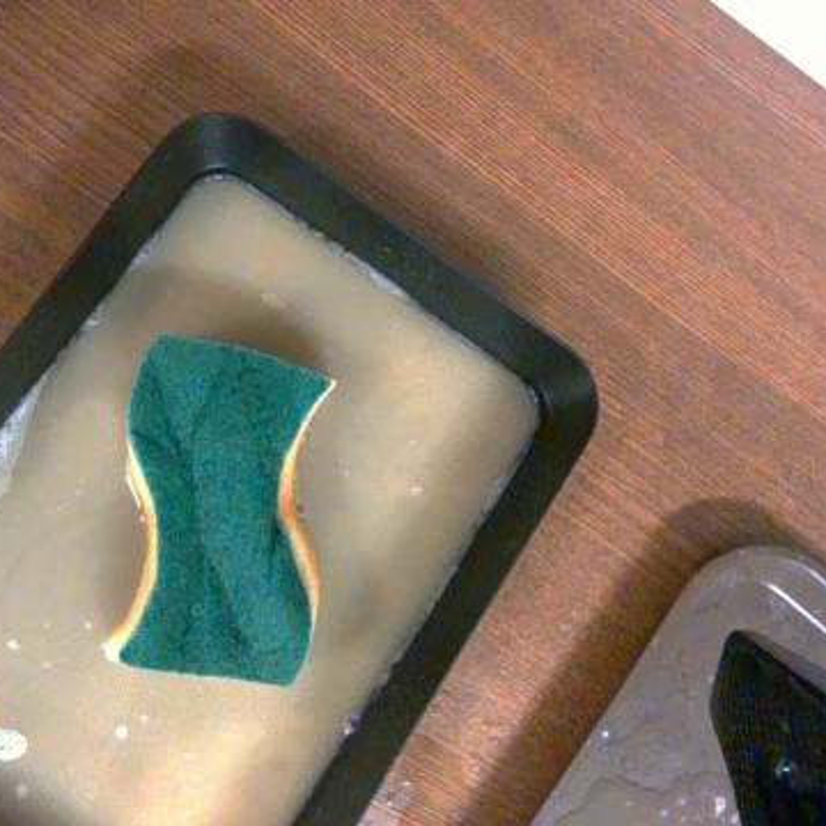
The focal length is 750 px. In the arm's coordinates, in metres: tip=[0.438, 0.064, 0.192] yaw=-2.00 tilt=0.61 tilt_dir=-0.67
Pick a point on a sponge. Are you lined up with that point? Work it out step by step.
Sponge: at (221, 618)
Going straight down, the gripper lands at: (269, 576)
Error right in the picture ≈ -0.017 m
Error up in the picture ≈ -0.014 m
Picture right, in the arm's axes = (cos(yaw), sin(yaw)) = (cos(-2.00), sin(-2.00)) = (-0.416, -0.909)
Picture up, in the arm's axes = (-sin(yaw), cos(yaw)) = (0.909, -0.416)
Move = error right × picture right + error up × picture up = -0.017 × (-0.416, -0.909) + (-0.014) × (0.909, -0.416) = (-0.006, 0.021) m
Goal = tip + move = (0.438, 0.064) + (-0.006, 0.021) = (0.432, 0.085) m
Length of the move = √((-0.006)² + 0.021²) = 0.022 m
Lined up (within 0.02 m)? 0.022 ≥ 0.02, so no
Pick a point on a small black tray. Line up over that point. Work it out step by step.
Small black tray: at (221, 145)
Going straight down, the gripper lands at: (269, 576)
Error right in the picture ≈ -0.022 m
Error up in the picture ≈ 0.158 m
Picture right, in the arm's axes = (cos(yaw), sin(yaw)) = (cos(-2.00), sin(-2.00)) = (-0.416, -0.909)
Picture up, in the arm's axes = (-sin(yaw), cos(yaw)) = (0.909, -0.416)
Move = error right × picture right + error up × picture up = -0.022 × (-0.416, -0.909) + 0.158 × (0.909, -0.416) = (0.153, -0.046) m
Goal = tip + move = (0.438, 0.064) + (0.153, -0.046) = (0.591, 0.018) m
Length of the move = √(0.153² + (-0.046)²) = 0.160 m
Lined up to begin with (within 0.02 m)? 0.160 ≥ 0.02, so no
